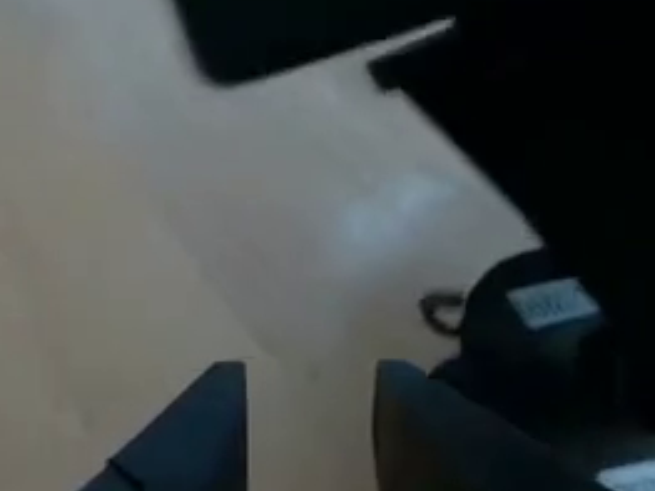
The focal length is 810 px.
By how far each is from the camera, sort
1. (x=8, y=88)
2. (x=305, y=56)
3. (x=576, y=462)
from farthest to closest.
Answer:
(x=8, y=88)
(x=576, y=462)
(x=305, y=56)

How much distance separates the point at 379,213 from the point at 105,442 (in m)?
0.102

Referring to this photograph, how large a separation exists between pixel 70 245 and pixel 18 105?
0.058m

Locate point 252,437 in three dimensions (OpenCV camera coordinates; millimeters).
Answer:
(-15, 39, 162)

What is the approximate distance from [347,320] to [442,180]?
0.068 metres

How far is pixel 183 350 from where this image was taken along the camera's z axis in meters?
0.174

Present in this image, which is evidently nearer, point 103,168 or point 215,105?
point 103,168

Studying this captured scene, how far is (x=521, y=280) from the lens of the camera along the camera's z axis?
16.8 centimetres

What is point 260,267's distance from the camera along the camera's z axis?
0.649ft

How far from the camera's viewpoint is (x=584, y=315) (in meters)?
0.160

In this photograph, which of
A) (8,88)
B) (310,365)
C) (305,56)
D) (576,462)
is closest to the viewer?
(305,56)

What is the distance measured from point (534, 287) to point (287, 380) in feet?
0.178

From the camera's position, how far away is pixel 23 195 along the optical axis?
196 millimetres

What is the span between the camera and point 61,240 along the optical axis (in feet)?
0.618

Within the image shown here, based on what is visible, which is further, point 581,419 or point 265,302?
point 265,302

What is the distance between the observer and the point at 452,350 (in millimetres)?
194

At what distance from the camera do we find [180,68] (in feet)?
0.833

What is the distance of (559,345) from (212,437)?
9.3 centimetres

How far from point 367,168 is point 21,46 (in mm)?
113

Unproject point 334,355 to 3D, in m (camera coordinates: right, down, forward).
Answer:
(0.001, 0.025, 0.184)

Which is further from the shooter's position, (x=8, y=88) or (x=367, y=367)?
(x=8, y=88)

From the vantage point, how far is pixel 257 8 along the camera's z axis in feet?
0.257

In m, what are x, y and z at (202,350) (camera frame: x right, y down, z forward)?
(-0.028, 0.023, 0.175)
